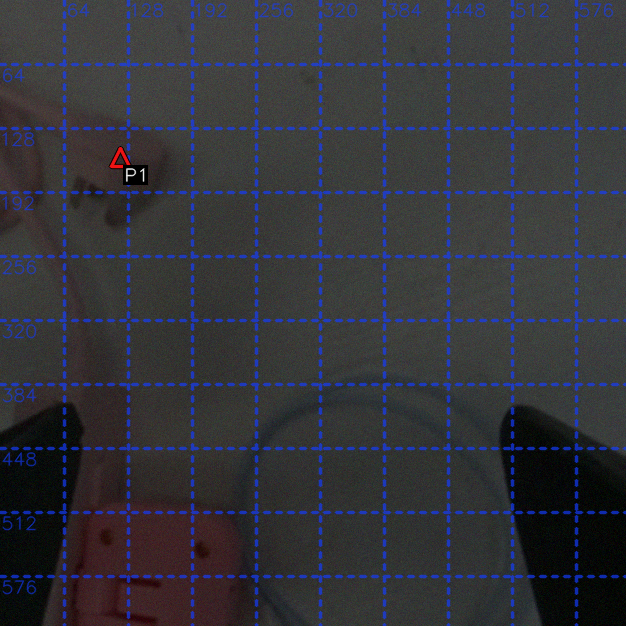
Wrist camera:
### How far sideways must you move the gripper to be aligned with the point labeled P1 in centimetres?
6.4 centimeters left

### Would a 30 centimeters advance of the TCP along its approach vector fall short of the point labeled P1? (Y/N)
N

